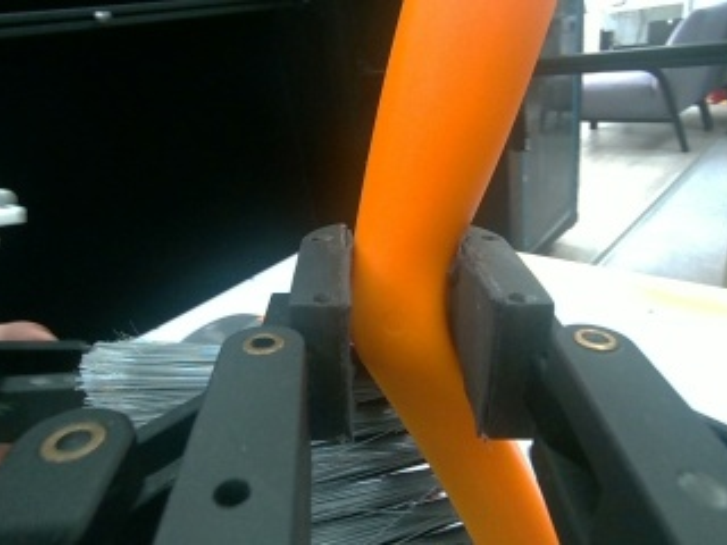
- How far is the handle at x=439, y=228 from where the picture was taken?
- 8.8 centimeters
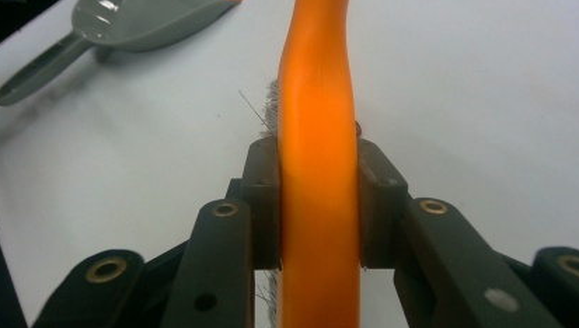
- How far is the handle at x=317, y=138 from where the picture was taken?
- 7.0 centimeters
